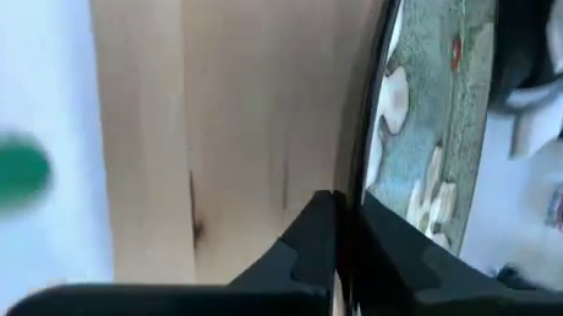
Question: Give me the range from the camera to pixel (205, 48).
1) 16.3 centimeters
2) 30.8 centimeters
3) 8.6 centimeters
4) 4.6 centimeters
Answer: 1

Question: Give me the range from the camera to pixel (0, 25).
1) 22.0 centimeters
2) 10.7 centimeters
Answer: 2

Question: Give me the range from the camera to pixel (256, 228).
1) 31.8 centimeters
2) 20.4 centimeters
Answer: 2

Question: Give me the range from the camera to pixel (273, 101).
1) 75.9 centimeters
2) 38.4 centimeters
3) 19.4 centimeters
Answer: 3

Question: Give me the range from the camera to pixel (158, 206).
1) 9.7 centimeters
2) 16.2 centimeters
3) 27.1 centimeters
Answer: 2

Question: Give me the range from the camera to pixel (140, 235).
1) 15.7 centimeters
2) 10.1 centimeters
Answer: 1

